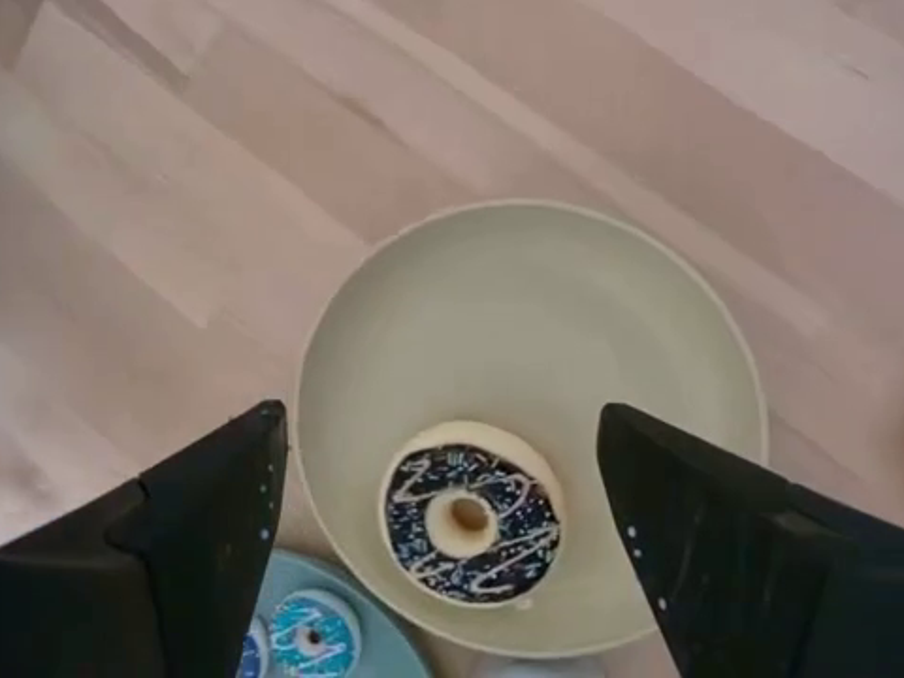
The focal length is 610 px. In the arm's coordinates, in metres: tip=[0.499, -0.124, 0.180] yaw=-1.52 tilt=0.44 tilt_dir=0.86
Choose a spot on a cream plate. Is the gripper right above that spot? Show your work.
Cream plate: pixel (520, 317)
Going straight down, the gripper lands at: (541, 356)
Offset right in the picture ≈ -0.010 m
Offset up in the picture ≈ 0.019 m
Picture right, in the arm's axes = (cos(yaw), sin(yaw)) = (cos(-1.52), sin(-1.52)) = (0.051, -0.999)
Picture up, in the arm's axes = (-sin(yaw), cos(yaw)) = (0.999, 0.051)
Move = offset right × picture right + offset up × picture up = -0.010 × (0.051, -0.999) + 0.019 × (0.999, 0.051) = (0.018, 0.011) m
Goal = tip + move = (0.499, -0.124) + (0.018, 0.011) = (0.517, -0.113) m
Length of the move = √(0.018² + 0.011²) = 0.021 m
Lined up (within 0.02 m)? 0.021 ≥ 0.02, so no
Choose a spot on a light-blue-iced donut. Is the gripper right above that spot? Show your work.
Light-blue-iced donut: pixel (315, 628)
Going straight down, the gripper lands at: (541, 356)
Offset right in the picture ≈ -0.109 m
Offset up in the picture ≈ -0.140 m
Picture right, in the arm's axes = (cos(yaw), sin(yaw)) = (cos(-1.52), sin(-1.52)) = (0.051, -0.999)
Picture up, in the arm's axes = (-sin(yaw), cos(yaw)) = (0.999, 0.051)
Move = offset right × picture right + offset up × picture up = -0.109 × (0.051, -0.999) + (-0.140) × (0.999, 0.051) = (-0.145, 0.102) m
Goal = tip + move = (0.499, -0.124) + (-0.145, 0.102) = (0.354, -0.022) m
Length of the move = √((-0.145)² + 0.102²) = 0.177 m
Lined up (within 0.02 m)? 0.177 ≥ 0.02, so no
